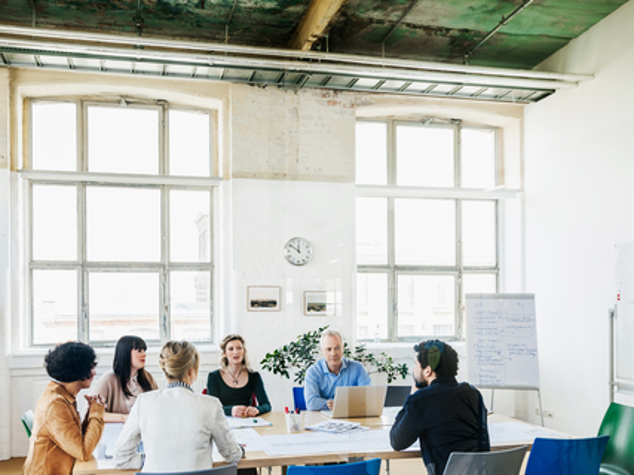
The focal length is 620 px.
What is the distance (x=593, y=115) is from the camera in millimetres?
6513

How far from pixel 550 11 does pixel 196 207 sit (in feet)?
13.5

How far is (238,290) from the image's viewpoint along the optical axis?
21.6ft

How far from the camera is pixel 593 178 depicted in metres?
6.48

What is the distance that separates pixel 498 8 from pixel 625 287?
2.81 m

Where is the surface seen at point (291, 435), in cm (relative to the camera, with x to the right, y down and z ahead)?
(-15, 119, 371)

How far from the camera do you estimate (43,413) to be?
2755mm

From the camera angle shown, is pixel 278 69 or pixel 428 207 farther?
pixel 428 207

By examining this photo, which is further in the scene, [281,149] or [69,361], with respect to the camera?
[281,149]

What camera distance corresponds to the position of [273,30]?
6.39m

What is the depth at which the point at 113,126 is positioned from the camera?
6.70 meters

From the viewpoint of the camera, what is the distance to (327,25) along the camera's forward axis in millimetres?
5767

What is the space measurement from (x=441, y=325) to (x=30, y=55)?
18.0 feet

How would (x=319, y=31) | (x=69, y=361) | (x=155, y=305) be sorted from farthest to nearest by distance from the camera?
(x=155, y=305)
(x=319, y=31)
(x=69, y=361)

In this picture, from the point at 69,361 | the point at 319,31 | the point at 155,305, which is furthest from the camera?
the point at 155,305

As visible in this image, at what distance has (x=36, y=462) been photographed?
2.76 meters

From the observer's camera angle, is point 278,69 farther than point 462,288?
No

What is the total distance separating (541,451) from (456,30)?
4.60 metres

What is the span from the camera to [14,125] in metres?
6.15

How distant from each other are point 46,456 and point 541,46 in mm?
6438

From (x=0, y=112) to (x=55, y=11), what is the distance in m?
1.14

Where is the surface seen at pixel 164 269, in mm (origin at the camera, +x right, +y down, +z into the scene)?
(-1696, 354, 6752)

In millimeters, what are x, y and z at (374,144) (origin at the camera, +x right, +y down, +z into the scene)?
(699, -1132, 7616)
